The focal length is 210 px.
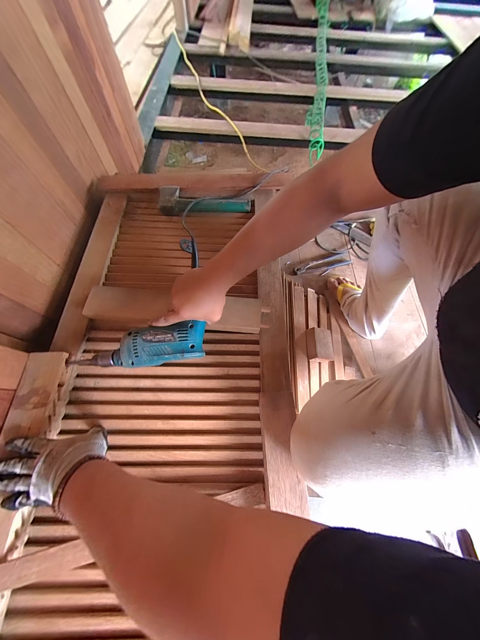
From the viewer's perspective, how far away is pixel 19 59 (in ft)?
1.38

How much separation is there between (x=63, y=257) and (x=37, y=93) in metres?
0.34

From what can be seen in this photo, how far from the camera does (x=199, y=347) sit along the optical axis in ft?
1.24

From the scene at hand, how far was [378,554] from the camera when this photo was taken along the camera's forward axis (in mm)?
114

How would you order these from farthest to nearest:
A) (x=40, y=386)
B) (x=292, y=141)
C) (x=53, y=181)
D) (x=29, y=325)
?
(x=292, y=141) > (x=53, y=181) > (x=29, y=325) > (x=40, y=386)

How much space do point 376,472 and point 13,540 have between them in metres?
0.52

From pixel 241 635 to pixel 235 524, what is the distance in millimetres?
49

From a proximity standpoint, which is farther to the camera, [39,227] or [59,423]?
[39,227]

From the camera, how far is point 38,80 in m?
0.46

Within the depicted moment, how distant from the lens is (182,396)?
0.42 m

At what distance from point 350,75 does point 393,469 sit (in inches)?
111.93

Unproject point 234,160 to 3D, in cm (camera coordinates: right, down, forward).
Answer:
(-6.3, -177.3, 234.8)

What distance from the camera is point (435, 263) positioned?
1.180 ft

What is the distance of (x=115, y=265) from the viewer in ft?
1.77

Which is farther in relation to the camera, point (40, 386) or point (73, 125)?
point (73, 125)

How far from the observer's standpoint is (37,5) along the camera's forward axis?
1.476ft

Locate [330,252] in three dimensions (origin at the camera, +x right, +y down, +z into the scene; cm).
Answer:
(33.9, -25.3, 79.2)

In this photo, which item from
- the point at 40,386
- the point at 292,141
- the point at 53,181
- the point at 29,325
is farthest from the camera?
the point at 292,141

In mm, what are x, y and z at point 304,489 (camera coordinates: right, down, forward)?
(102, 269, 336)

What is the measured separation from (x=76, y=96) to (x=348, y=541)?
38.71 inches

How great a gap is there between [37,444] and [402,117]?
633 mm

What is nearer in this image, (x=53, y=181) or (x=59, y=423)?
(x=59, y=423)

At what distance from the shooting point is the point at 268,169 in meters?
2.31
